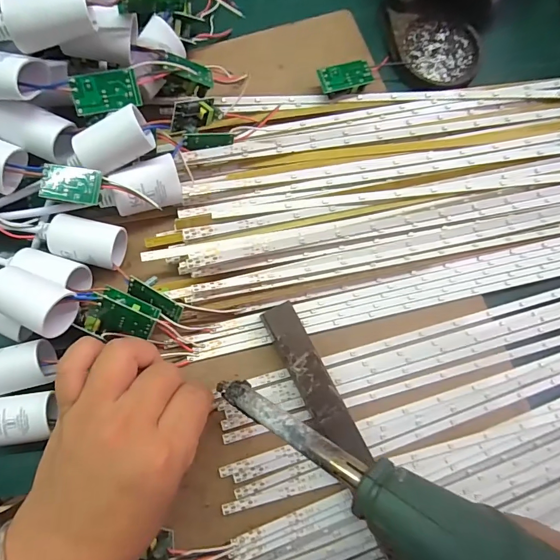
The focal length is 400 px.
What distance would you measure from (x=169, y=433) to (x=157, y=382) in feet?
0.09

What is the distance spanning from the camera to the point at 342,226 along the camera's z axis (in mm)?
277

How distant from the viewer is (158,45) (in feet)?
0.83

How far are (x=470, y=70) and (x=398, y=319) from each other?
0.21 m

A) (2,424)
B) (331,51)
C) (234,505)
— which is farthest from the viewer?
(331,51)

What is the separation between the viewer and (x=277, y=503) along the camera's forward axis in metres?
0.25

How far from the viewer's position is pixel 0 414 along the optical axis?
0.673ft

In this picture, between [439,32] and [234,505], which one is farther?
[439,32]

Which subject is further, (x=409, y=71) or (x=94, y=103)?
(x=409, y=71)

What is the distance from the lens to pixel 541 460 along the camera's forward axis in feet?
0.94

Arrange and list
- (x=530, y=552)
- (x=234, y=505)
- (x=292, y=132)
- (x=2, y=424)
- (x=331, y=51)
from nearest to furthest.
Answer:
(x=530, y=552) → (x=2, y=424) → (x=234, y=505) → (x=292, y=132) → (x=331, y=51)

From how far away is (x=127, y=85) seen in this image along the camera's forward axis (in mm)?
228

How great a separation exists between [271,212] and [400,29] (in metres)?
0.19

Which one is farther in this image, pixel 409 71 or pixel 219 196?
pixel 409 71

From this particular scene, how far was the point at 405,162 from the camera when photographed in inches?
11.85

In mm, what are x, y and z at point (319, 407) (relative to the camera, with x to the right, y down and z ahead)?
(22, 79, 248)

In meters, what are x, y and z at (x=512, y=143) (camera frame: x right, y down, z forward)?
(0.163, -0.099, 0.321)

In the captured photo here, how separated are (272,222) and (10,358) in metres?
0.18

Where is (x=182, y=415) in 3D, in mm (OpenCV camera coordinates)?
(-50, 68, 191)

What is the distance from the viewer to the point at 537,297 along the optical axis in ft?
1.02

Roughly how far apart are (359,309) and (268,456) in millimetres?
115

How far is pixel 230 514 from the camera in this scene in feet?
0.80

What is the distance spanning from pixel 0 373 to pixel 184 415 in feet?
0.39
